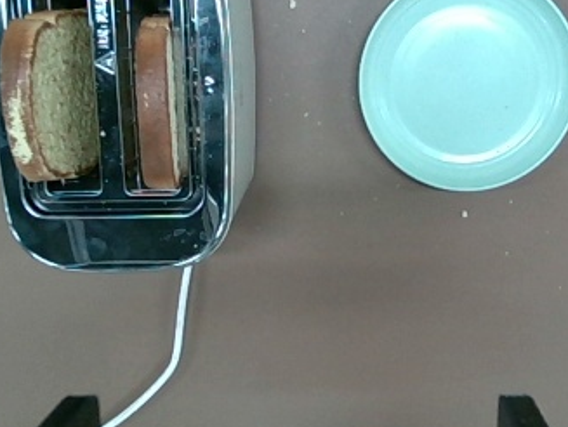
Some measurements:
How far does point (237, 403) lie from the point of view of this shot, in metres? 0.694 metres.
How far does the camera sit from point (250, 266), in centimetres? 65.5 centimetres.
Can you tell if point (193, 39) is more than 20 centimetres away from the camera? Yes.
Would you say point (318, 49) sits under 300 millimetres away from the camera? No.
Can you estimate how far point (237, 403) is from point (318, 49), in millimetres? 358 millimetres.
